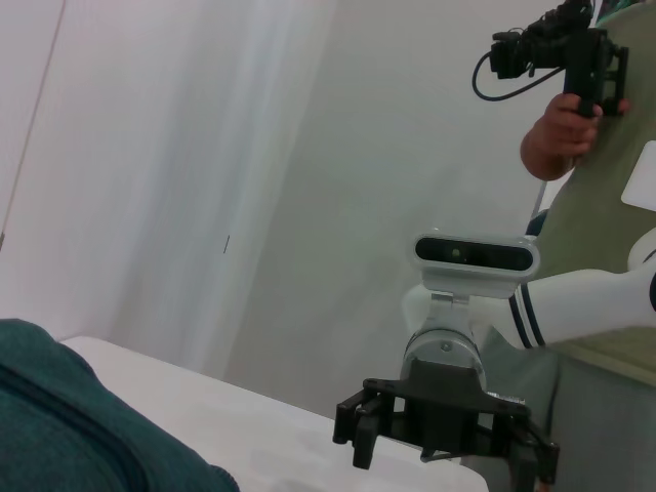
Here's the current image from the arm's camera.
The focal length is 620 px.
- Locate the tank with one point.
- No tank in this image
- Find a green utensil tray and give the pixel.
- No green utensil tray visible
